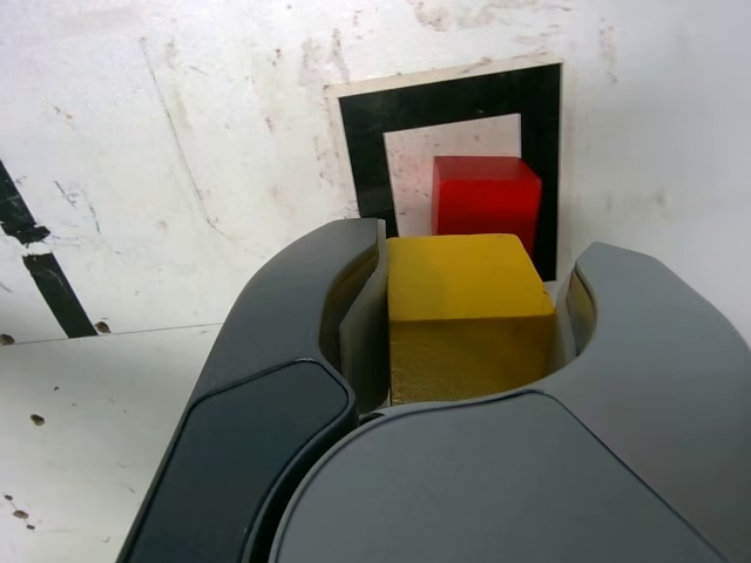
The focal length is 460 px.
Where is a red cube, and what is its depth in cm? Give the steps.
Location: (484, 194)
Edge pixels: (433, 193), (538, 208)
Span in pixels = √((538 − 433)² + (208 − 193)²) = 106 px
True span ≈ 4.2 cm
Depth = focal length × true span / span in pixels = 460 × 4.2 / 106 = 18.2 cm
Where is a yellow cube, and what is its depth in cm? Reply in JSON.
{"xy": [467, 351], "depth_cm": 10.6}
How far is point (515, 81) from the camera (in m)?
0.199
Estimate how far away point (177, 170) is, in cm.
22.6
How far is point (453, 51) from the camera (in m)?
0.194
